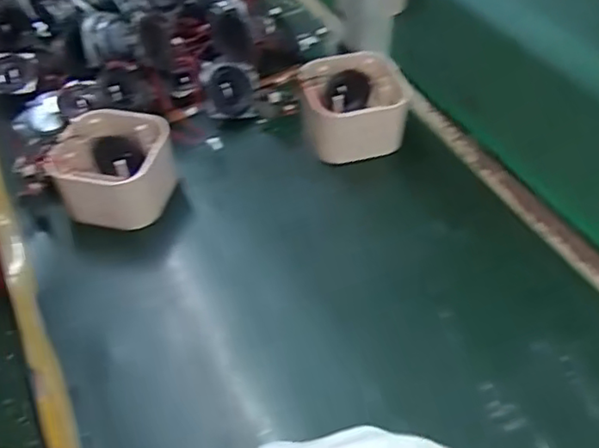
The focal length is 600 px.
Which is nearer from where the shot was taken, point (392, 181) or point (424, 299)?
point (424, 299)

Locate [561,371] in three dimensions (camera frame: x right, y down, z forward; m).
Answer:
(0.184, 0.104, 0.429)

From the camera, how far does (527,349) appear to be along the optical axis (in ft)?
1.438

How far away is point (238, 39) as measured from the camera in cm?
61.5

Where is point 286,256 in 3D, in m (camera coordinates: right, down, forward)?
(-0.011, 0.027, 0.490)

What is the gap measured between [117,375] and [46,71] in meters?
0.364

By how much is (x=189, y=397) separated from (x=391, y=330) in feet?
0.506

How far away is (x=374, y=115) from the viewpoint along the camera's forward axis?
0.538 meters

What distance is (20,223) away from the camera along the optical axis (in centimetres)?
54.3

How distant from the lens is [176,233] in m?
0.529

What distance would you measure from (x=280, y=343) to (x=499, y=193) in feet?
0.801

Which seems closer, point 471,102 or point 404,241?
point 404,241

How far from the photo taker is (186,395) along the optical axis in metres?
0.427

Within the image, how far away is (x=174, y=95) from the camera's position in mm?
623

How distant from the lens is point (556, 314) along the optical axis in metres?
0.462

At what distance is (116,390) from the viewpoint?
42.7 centimetres

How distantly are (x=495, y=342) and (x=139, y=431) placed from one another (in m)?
0.262

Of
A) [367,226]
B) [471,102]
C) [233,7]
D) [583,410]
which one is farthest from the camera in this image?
[471,102]

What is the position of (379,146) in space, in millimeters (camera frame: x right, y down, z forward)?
(74, -72, 562)

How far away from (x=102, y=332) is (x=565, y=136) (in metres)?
0.573

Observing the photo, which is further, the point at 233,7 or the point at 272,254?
the point at 233,7

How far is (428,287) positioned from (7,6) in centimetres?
54.4

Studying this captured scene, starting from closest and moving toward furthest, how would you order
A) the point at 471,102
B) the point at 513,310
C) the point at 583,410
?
the point at 583,410, the point at 513,310, the point at 471,102
